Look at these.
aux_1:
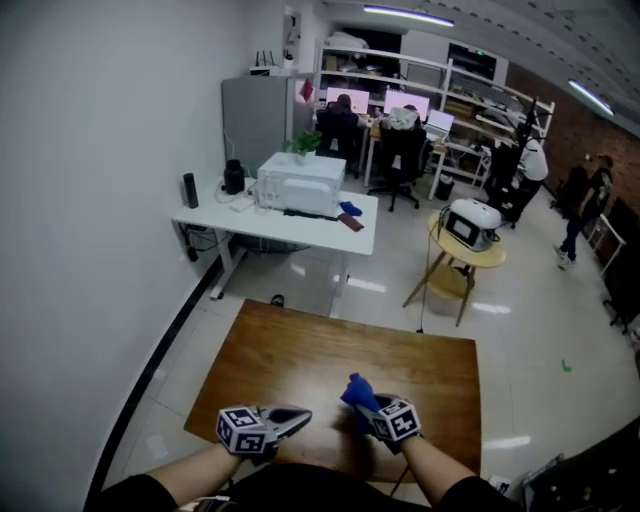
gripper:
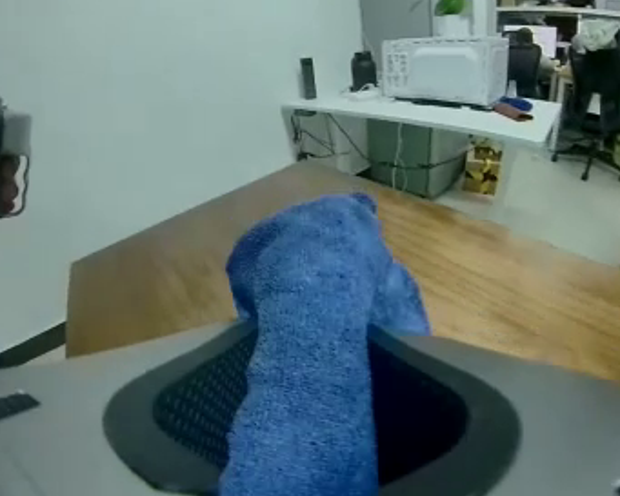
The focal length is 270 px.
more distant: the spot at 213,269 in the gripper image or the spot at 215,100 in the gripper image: The spot at 215,100 in the gripper image.
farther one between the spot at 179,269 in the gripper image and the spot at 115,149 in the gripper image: The spot at 115,149 in the gripper image.
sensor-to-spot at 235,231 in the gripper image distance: 49.4 cm.
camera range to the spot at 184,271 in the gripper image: 42.2 cm.
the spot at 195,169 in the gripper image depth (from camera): 124.4 cm.
